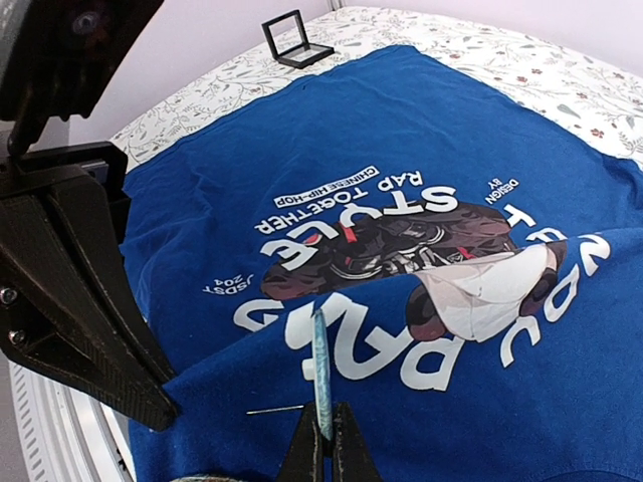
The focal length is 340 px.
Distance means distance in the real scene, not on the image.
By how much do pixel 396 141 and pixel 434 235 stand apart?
11.9 centimetres

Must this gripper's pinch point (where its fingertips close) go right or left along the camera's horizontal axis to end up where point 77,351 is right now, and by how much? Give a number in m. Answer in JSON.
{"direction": "left", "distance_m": 0.084}

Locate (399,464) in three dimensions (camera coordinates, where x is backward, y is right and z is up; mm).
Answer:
(-133, 35, -105)

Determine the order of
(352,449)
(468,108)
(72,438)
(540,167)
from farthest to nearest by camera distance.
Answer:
(468,108), (540,167), (72,438), (352,449)

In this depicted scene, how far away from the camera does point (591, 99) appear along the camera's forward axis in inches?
11.80

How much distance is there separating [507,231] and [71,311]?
0.25 metres

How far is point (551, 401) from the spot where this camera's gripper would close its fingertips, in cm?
13.8

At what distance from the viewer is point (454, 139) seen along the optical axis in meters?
0.30

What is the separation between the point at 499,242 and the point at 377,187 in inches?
4.30

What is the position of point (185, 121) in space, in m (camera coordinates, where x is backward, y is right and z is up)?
(-0.459, -0.204, 0.175)

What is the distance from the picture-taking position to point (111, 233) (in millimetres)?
93

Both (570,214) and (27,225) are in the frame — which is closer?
(27,225)

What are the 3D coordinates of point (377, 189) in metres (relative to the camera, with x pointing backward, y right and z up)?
(-0.277, 0.044, 0.041)

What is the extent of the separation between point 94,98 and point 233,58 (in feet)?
2.02

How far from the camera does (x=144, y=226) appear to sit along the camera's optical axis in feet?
1.05

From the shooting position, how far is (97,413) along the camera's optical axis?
0.664 ft

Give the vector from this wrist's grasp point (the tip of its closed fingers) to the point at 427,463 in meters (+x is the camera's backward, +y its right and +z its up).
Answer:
(-0.040, 0.048, -0.054)

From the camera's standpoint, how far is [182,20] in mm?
530

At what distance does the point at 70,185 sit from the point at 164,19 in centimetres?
61.3

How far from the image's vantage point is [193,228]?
0.966 ft

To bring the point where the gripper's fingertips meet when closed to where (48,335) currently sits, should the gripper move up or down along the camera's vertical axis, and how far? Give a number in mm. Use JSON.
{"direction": "up", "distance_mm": 18}

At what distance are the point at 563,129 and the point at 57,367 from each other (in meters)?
0.41

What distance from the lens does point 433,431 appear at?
0.14 meters

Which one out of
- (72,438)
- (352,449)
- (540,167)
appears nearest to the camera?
(352,449)

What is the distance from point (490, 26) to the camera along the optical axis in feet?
1.55

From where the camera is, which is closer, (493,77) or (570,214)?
(570,214)

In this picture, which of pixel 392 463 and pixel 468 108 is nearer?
pixel 392 463
